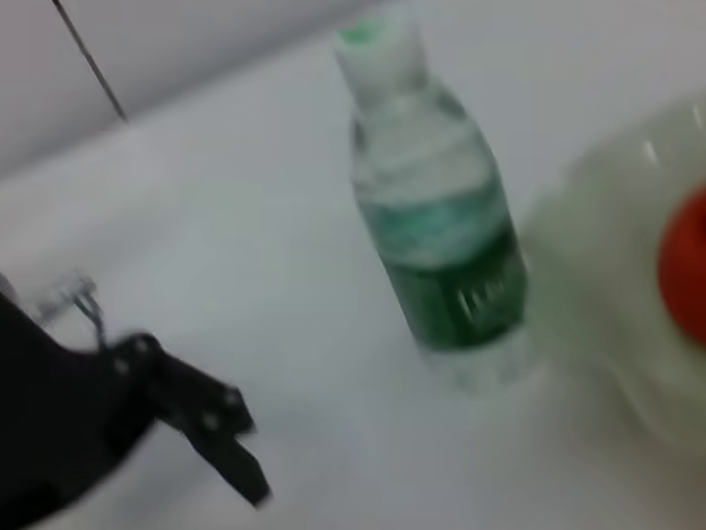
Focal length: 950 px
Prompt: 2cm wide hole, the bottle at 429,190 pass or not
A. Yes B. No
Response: B.

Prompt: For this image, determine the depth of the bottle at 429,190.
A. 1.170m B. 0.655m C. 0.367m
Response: C.

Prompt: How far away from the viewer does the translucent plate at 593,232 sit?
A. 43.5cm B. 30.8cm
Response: A.

